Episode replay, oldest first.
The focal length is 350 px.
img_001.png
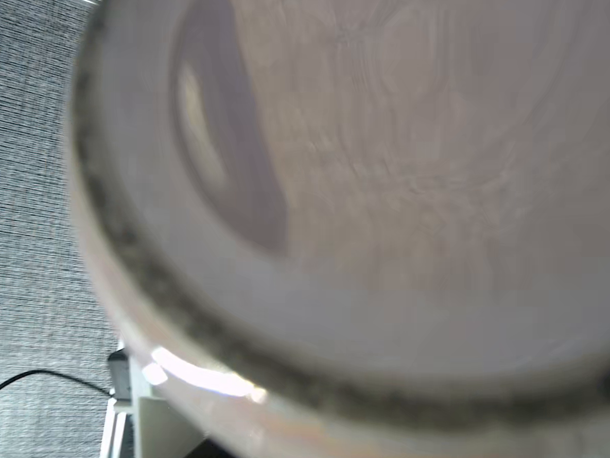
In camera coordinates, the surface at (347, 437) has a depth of 86 millimetres.
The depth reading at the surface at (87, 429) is 673 millimetres.
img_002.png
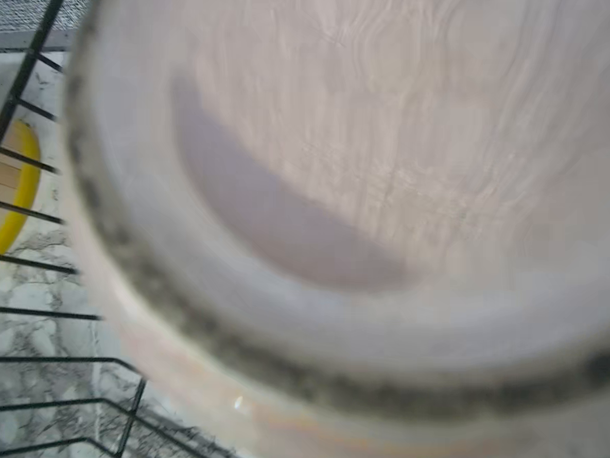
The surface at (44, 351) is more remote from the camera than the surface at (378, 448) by 241 millimetres.
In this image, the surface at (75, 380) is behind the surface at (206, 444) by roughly 62 millimetres.
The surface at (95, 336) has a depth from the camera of 301 millimetres.
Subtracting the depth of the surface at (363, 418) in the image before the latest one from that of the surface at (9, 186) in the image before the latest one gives 517 millimetres.
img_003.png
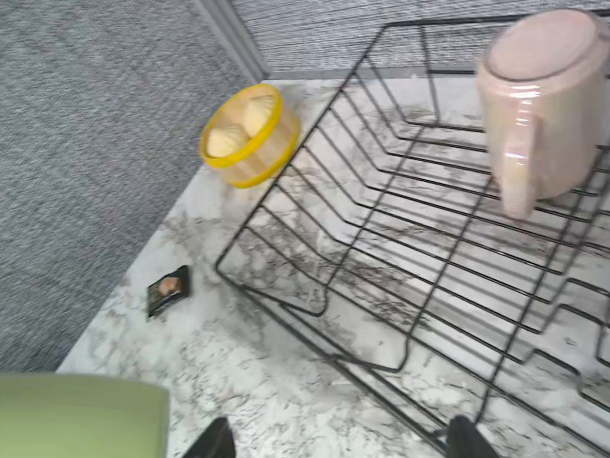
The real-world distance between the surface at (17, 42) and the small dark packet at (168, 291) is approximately 409 millimetres.
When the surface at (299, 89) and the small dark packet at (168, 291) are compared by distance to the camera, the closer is the small dark packet at (168, 291).
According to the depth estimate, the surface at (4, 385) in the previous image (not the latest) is 327 millimetres from the camera.
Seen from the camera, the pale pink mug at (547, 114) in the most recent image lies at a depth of 229 millimetres.
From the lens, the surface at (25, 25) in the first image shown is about 609 millimetres away.
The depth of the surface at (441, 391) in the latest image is 292 millimetres.
